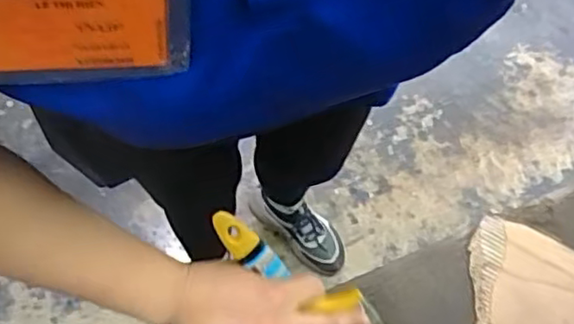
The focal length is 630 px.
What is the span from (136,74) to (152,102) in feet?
0.082

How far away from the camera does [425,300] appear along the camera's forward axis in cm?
102.3

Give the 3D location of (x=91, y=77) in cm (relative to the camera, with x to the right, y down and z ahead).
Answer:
(-9.9, -4.3, 31.2)

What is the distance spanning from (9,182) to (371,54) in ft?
0.880

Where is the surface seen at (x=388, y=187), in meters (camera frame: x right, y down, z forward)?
(0.244, 0.063, 1.547)

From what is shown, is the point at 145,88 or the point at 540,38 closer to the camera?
the point at 145,88

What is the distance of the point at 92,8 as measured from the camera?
27.4 cm

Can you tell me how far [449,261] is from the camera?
1.057 m

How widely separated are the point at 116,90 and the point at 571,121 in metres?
1.596

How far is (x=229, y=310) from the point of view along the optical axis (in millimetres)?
518

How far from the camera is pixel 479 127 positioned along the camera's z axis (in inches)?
65.16

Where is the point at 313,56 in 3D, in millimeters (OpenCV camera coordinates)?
(13, -55, 331)

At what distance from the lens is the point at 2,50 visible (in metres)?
0.281

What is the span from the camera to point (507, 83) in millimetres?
1710

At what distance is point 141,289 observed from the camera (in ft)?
1.649

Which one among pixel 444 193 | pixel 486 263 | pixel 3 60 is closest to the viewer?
pixel 3 60

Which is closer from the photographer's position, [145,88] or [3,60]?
[3,60]

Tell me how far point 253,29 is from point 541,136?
4.933 feet

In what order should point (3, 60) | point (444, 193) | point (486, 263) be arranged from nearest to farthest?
1. point (3, 60)
2. point (486, 263)
3. point (444, 193)

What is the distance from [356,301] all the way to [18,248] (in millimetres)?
289

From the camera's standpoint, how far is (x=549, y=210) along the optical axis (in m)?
1.116

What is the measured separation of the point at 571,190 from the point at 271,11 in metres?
1.004
